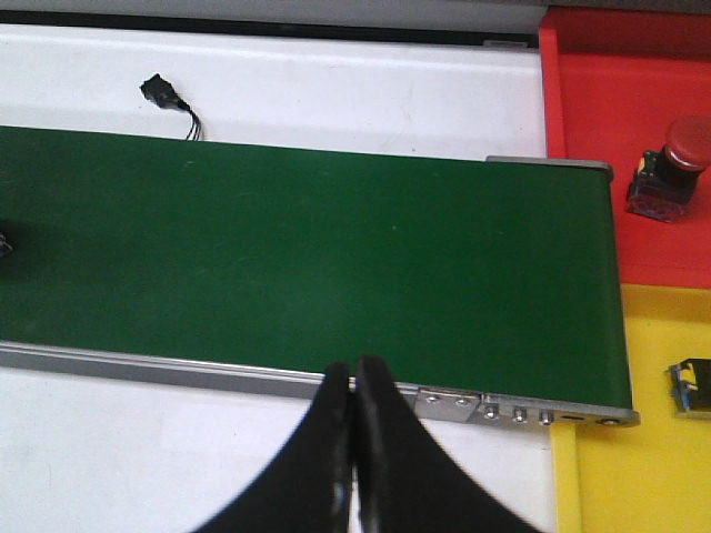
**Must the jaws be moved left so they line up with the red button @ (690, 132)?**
nope

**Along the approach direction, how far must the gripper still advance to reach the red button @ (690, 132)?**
25.3 centimeters

